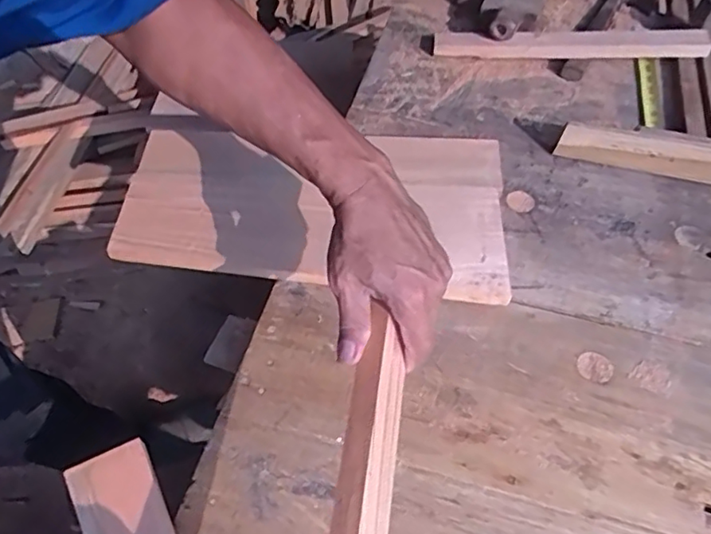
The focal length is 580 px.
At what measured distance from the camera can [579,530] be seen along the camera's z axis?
1.765 ft

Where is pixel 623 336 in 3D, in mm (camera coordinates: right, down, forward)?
(287, 75, 653)

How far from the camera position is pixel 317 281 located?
2.153 ft

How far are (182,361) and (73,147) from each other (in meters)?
0.675

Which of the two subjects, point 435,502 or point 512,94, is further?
point 512,94

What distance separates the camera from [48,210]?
1421 mm

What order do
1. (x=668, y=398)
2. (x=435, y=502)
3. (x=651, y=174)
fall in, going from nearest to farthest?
(x=435, y=502) → (x=668, y=398) → (x=651, y=174)

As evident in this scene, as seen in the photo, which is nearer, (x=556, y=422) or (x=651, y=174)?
(x=556, y=422)

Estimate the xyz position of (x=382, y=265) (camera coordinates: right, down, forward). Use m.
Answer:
(0.018, -0.001, 0.399)

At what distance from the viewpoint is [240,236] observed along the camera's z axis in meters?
0.701

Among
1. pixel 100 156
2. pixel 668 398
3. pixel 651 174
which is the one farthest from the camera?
pixel 100 156

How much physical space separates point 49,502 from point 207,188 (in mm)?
895

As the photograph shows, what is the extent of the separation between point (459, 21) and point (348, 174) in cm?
73.4

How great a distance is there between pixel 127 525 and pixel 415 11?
0.920 meters

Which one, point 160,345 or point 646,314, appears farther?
point 160,345

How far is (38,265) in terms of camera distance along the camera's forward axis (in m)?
1.441

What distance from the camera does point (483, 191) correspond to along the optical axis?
29.00 inches

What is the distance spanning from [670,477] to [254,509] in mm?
388

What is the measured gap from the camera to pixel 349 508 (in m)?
0.345

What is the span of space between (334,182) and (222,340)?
0.372 m

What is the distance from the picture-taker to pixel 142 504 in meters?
0.503

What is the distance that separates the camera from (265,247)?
68.8cm

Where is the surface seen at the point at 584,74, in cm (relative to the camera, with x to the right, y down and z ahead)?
(34.2, -28.8, 90.5)
